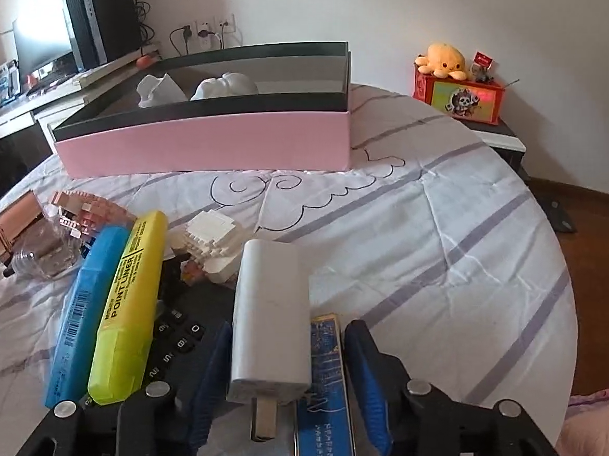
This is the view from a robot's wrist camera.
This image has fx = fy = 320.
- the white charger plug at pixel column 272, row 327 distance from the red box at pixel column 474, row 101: 121 centimetres.
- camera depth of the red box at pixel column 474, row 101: 93 centimetres.
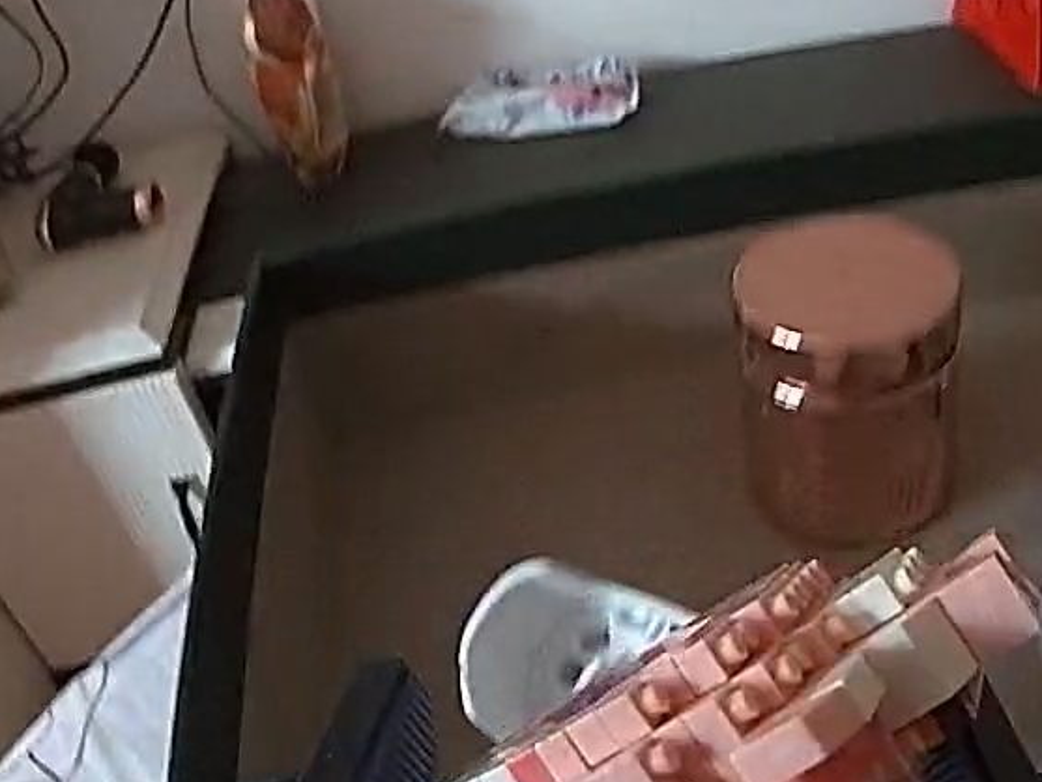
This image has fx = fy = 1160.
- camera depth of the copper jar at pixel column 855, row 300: 22 centimetres.
